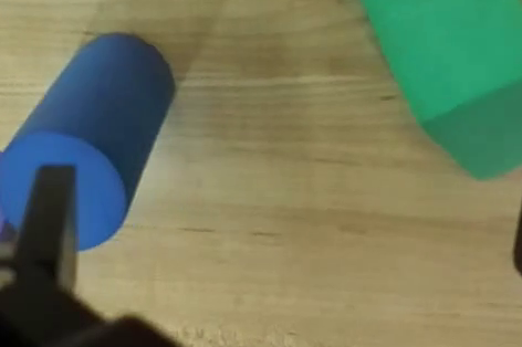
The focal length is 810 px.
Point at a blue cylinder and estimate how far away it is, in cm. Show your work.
Pixel: (93, 123)
Edge pixels: (32, 113), (146, 159)
Size in the image = √((146 − 32)² + (159 − 113)²) = 123 px
Real size ≈ 3.4 cm
Distance from the camera = focal length × real size ÷ size in the image = 810 × 3.4 ÷ 123 = 22.4 cm
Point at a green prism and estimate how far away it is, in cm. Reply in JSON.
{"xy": [472, 62], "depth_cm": 20.7}
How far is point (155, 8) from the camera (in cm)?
27.5
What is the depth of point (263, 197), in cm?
29.8
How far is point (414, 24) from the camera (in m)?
0.217
